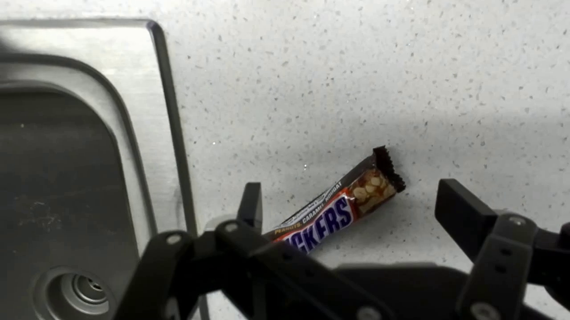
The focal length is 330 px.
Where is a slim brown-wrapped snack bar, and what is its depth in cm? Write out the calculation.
Location: (371, 183)
Edge pixels: (324, 191), (350, 224)
Apparent size = √((350 − 324)² + (224 − 191)²) = 42 px
True size ≈ 2.8 cm
Distance = focal length × true size / apparent size = 330 × 2.8 / 42 = 22.0 cm
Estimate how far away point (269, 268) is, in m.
0.087
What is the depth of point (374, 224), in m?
0.239
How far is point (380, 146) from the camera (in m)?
0.210
